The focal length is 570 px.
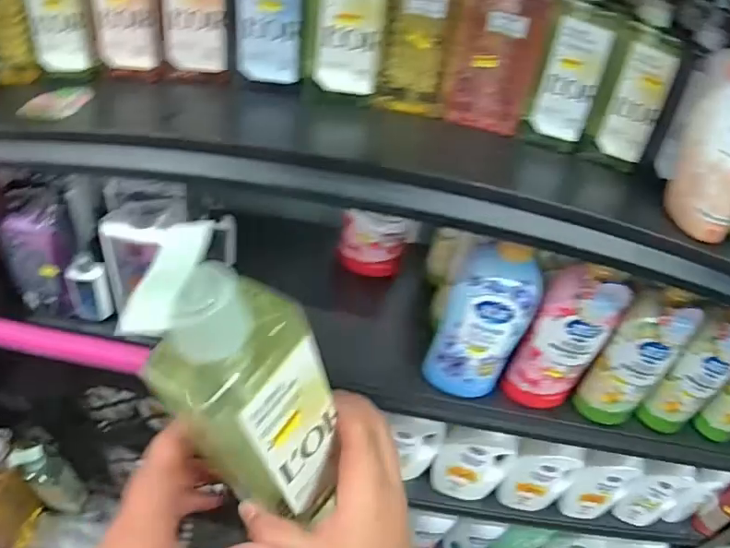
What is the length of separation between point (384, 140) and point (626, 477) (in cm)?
75.4

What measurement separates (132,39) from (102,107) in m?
0.095

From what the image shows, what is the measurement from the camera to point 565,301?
628 millimetres

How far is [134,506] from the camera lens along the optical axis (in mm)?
270

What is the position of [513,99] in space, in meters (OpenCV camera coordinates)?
(0.159, -0.178, 0.552)

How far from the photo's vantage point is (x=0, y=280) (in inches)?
25.20

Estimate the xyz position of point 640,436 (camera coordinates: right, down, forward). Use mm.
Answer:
(437, 223, 776)

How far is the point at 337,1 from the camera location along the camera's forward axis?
0.472 meters

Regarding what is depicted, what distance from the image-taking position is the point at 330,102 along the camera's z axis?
574mm

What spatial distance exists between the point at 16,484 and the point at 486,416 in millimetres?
745

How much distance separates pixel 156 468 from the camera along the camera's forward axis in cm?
28.0

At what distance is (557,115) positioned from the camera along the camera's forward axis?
1.770ft

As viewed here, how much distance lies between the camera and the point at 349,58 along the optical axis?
1.711 ft

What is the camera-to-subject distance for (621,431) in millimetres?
779

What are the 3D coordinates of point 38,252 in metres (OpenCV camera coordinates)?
(-0.398, -0.036, 0.619)
